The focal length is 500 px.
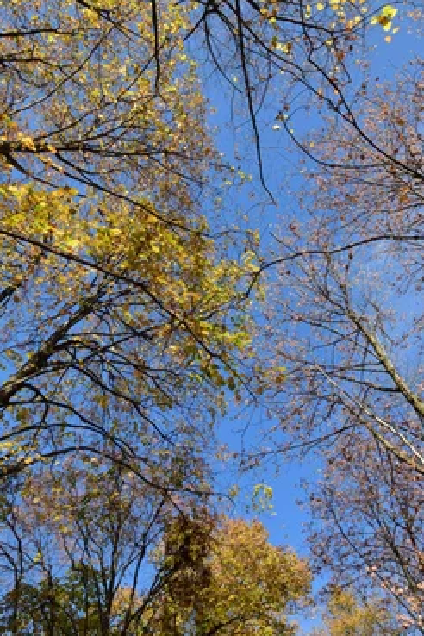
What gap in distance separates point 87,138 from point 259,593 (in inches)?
278

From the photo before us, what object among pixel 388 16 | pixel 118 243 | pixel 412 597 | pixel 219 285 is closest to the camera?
pixel 388 16

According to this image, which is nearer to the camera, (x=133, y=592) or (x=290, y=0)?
(x=290, y=0)

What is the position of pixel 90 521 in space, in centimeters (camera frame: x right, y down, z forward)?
(-176, 299, 753)

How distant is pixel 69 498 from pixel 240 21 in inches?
274

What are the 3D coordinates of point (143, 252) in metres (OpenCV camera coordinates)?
(-0.62, -0.61, 4.82)

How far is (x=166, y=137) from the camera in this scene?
602 centimetres

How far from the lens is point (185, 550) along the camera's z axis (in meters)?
7.45

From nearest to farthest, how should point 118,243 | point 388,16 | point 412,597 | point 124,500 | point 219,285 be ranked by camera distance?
1. point 388,16
2. point 412,597
3. point 118,243
4. point 219,285
5. point 124,500

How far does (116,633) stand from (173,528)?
5.00ft

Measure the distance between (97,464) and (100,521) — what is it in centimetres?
158

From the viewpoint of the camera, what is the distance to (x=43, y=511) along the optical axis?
7773 mm

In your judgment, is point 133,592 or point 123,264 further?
point 133,592

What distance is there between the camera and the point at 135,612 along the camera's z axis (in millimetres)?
7420

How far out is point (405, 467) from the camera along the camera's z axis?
17.2ft

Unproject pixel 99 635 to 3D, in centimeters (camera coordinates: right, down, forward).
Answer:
(-153, 437, 699)

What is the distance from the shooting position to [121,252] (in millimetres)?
5306

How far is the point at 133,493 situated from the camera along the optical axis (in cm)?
757

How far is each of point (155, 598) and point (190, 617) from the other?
79 cm

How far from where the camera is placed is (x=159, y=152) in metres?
5.35

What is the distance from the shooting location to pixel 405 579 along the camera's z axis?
436 cm

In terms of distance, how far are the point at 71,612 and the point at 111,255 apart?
205 inches

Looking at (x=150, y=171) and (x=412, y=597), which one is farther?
(x=150, y=171)
